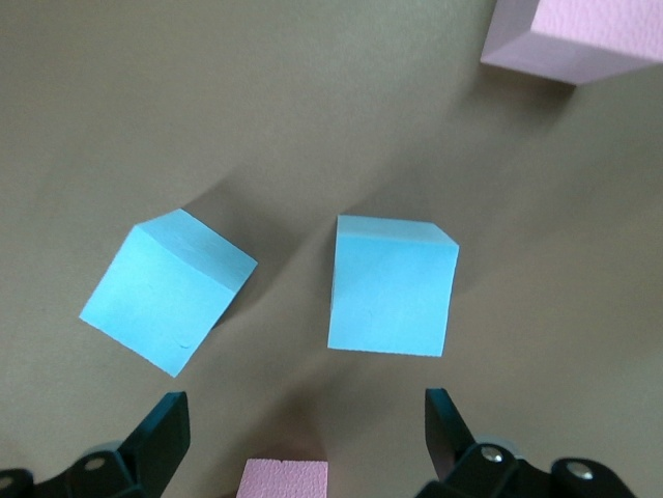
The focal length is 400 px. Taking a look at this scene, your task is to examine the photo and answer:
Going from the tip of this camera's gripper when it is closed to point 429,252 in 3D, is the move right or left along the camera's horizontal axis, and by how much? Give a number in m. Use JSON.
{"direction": "right", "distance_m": 0.057}

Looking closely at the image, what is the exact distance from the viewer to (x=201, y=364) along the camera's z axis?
0.275 metres

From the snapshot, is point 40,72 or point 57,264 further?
point 57,264

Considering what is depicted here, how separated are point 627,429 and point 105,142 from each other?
15.68 inches

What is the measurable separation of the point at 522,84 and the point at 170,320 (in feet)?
0.758

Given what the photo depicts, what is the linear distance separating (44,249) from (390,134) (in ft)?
0.757

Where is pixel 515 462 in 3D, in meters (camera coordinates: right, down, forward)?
(0.046, 0.054, 0.101)

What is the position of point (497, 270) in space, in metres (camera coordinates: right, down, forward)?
(0.104, 0.013, 0.255)

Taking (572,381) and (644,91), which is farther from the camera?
(572,381)

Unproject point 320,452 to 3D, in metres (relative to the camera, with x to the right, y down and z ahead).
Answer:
(-0.010, 0.148, 0.292)

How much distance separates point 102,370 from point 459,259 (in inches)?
9.98

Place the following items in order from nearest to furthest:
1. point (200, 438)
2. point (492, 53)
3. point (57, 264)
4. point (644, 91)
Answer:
point (492, 53), point (644, 91), point (57, 264), point (200, 438)

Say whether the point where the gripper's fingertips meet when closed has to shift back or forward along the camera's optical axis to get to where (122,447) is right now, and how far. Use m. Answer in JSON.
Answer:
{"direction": "back", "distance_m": 0.049}

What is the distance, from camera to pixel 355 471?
0.972 feet

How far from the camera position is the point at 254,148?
239 mm

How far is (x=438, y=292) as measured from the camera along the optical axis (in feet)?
0.649

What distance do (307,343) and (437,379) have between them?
0.093 metres

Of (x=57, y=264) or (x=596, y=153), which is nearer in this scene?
(x=596, y=153)

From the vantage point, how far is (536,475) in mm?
103

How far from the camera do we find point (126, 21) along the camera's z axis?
22.2cm

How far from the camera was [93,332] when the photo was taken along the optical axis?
269 millimetres

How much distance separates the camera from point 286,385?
0.914 ft

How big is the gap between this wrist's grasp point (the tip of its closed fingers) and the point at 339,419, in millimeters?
136

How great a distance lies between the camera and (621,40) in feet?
0.536

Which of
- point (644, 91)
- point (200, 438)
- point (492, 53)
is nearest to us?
point (492, 53)

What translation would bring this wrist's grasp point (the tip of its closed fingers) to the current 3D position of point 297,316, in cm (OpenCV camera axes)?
(-1.3, -1.6, 10.2)

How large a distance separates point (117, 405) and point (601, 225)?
1.133 ft
